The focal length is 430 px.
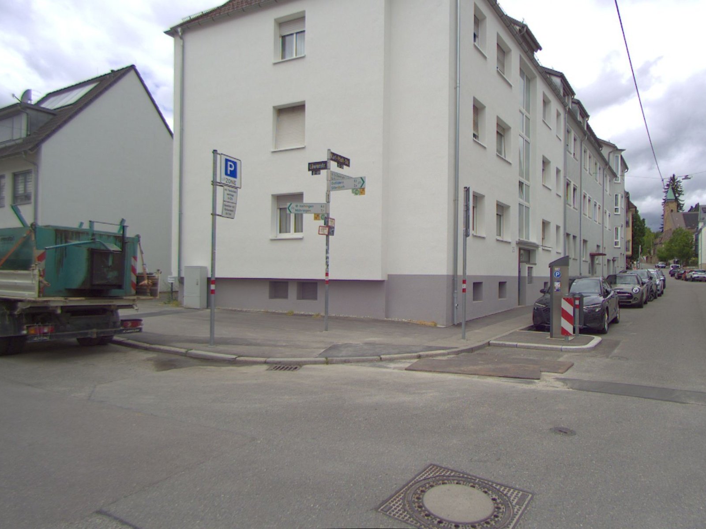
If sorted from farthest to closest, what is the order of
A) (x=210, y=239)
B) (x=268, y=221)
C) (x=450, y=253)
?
(x=210, y=239) > (x=268, y=221) > (x=450, y=253)

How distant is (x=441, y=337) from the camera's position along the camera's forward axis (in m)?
9.32

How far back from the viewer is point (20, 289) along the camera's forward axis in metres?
7.03

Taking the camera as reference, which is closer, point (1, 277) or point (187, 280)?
point (1, 277)

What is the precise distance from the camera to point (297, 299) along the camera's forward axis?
14.0m

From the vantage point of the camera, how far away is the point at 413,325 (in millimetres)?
11255

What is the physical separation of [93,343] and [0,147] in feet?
55.8

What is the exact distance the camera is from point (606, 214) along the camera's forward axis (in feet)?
119

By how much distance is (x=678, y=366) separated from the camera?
665 cm

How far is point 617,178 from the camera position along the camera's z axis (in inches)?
1655

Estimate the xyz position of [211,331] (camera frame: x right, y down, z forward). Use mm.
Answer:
(-3181, 1459, 9931)

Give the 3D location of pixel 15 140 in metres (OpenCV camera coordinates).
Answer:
(-15.03, -5.32, 20.20)

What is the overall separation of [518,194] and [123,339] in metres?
15.0

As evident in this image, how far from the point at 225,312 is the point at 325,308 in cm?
305

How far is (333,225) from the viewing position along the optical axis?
43.1ft

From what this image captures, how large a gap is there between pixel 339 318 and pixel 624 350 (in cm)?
694

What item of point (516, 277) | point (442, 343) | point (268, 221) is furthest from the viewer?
point (516, 277)

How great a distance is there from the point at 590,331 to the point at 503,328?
220 centimetres

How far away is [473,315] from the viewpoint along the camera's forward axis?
1290 centimetres

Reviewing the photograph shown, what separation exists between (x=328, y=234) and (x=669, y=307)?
44.1 ft

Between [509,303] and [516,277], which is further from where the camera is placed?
[516,277]

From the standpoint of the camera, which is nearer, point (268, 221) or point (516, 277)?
point (268, 221)

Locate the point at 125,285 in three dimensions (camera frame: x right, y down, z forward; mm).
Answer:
(-4279, 379, 8413)
